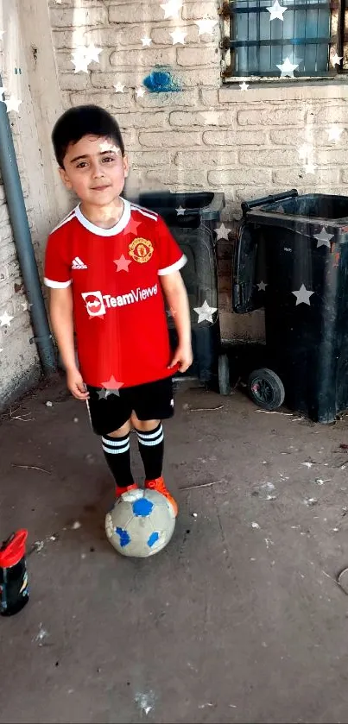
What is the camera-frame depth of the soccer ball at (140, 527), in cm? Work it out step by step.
Edge pixels: (104, 523), (175, 523)
Actual span across the view ≈ 22.2 cm
Span in pixels = 175 − 104 = 71 px
Focal length ≈ 570 px
Distance = focal length × actual span / span in pixels = 570 × 22.2 / 71 = 178.2 cm
